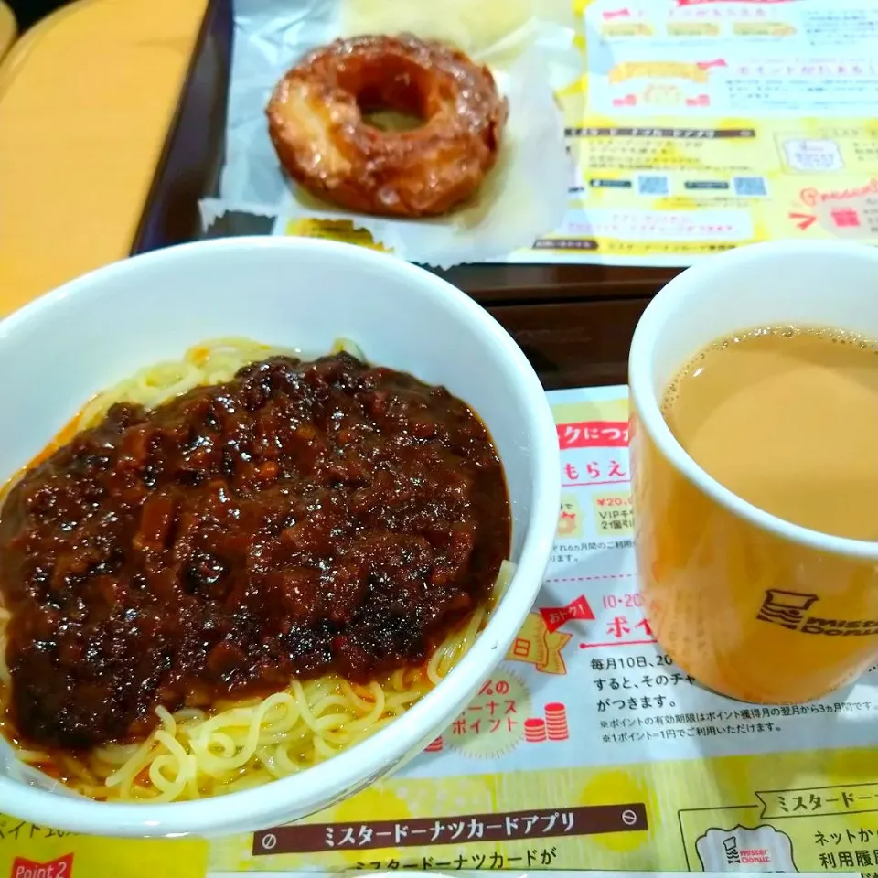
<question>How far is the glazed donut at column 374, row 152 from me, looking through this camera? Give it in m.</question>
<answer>About 0.422m</answer>
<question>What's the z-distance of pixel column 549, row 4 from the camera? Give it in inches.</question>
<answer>About 18.7in</answer>
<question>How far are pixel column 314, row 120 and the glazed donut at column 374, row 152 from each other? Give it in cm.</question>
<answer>About 3.0cm</answer>
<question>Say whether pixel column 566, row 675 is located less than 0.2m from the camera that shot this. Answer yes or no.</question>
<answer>No</answer>
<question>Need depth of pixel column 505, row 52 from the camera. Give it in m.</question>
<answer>About 0.476m</answer>
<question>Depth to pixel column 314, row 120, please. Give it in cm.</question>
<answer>About 43.6cm</answer>
